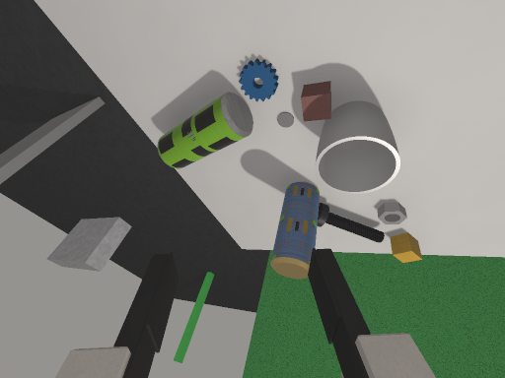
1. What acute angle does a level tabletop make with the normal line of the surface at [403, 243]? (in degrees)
0
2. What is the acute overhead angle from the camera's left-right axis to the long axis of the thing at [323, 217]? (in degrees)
15
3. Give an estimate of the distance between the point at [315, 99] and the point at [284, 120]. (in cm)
6
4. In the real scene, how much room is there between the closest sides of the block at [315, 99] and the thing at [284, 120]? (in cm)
2
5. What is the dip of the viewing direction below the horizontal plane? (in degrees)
39
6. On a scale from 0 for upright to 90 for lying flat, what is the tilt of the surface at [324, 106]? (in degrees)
90
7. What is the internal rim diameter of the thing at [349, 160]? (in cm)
7
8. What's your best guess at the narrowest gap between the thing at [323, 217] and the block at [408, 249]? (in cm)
3
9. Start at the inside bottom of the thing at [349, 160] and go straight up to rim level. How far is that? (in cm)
7
